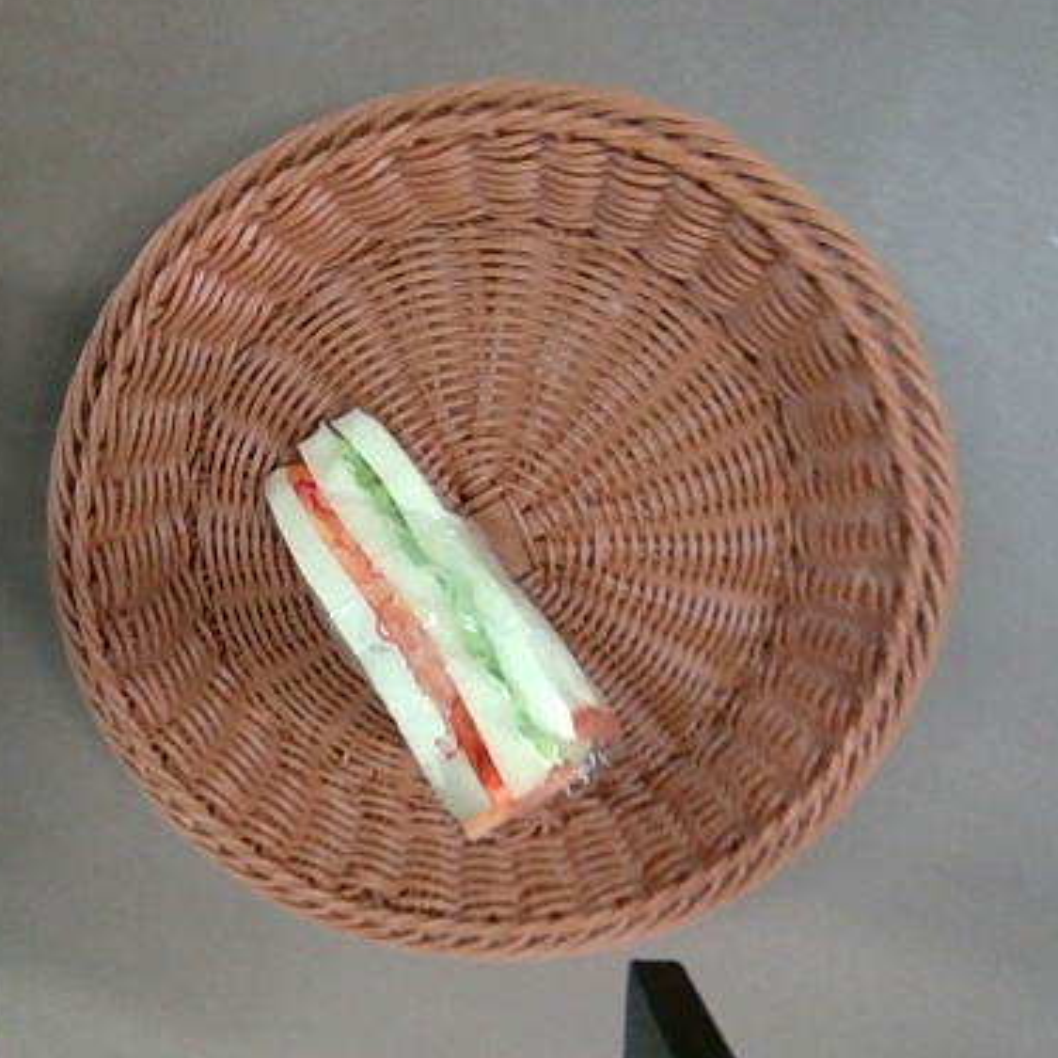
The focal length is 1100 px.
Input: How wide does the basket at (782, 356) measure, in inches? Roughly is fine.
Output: 11
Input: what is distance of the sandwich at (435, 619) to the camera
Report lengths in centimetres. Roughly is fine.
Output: 32
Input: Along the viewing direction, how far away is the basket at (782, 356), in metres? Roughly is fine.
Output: 0.36
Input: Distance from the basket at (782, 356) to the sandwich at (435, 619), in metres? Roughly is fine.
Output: 0.15
